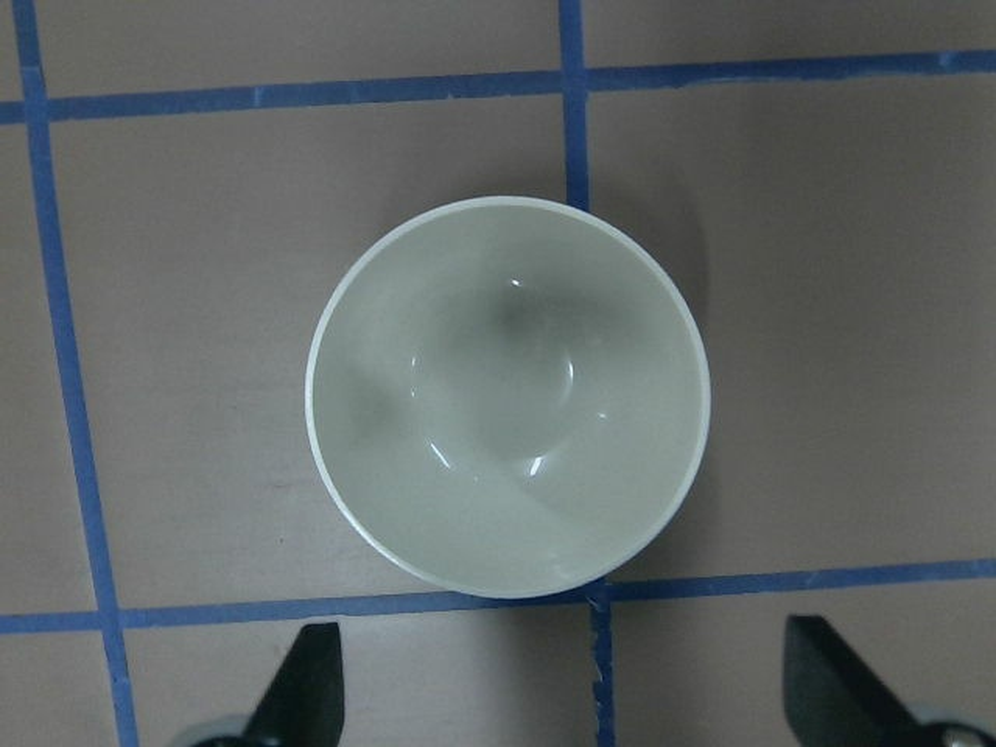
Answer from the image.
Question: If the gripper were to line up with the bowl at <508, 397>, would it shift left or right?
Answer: left

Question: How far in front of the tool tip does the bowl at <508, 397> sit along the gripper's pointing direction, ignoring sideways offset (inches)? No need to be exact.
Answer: 7

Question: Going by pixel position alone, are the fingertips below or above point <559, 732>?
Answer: above

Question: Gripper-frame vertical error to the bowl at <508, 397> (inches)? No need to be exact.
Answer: up: 1

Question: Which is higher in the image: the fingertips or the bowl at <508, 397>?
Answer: the bowl at <508, 397>

